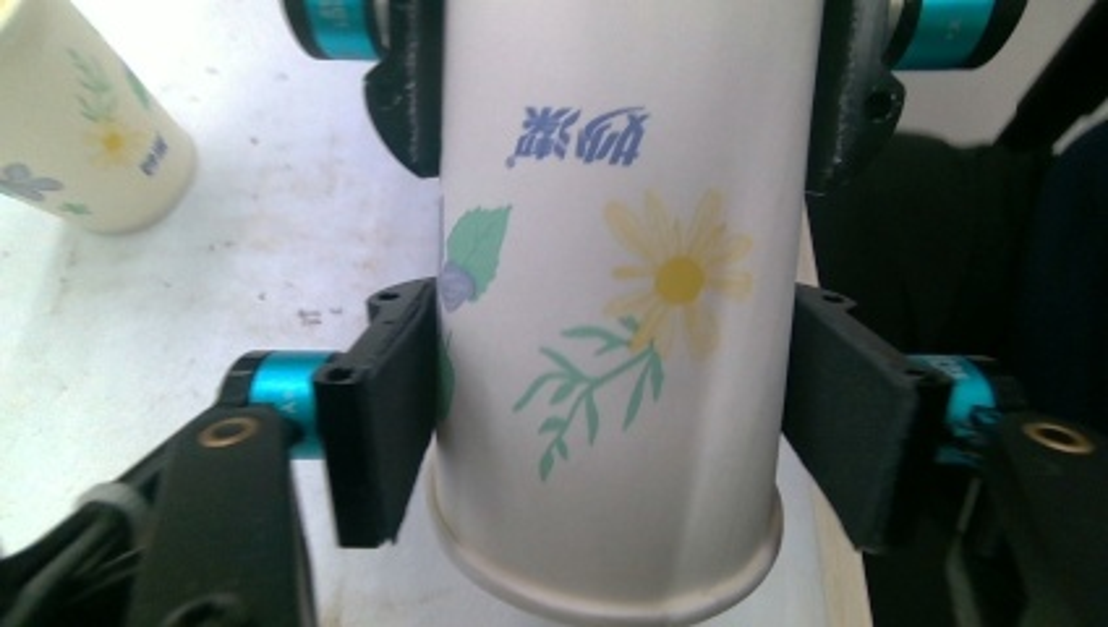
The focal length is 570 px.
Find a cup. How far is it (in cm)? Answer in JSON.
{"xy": [612, 325], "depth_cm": 7.0}
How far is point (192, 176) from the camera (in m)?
0.22
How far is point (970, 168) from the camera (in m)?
0.31
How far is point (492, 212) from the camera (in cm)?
7.1
